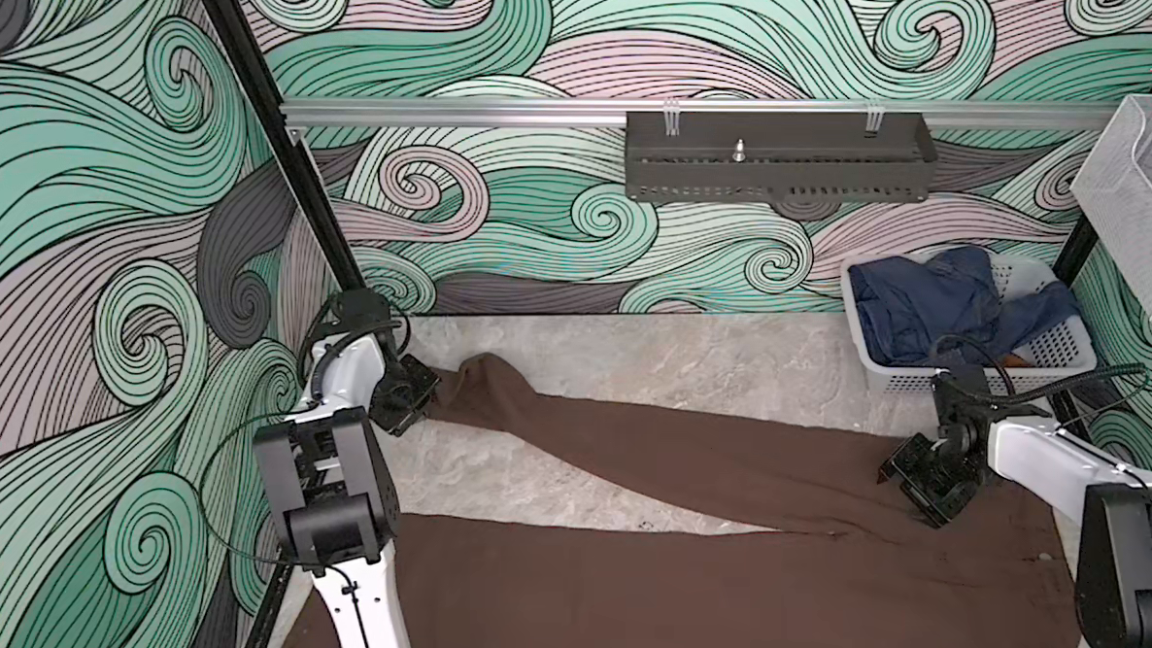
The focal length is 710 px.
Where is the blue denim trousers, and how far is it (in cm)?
(942, 307), 114.8 cm
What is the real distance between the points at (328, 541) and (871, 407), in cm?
80.3
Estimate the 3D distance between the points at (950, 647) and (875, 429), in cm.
32.6
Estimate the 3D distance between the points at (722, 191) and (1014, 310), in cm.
53.3
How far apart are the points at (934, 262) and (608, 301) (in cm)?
56.5
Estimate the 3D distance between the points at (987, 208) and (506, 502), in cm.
88.5
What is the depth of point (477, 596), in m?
0.915
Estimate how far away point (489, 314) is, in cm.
126.9
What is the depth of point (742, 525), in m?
0.985
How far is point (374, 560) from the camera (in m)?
0.629
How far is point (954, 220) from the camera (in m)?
1.143
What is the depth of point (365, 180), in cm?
108.4
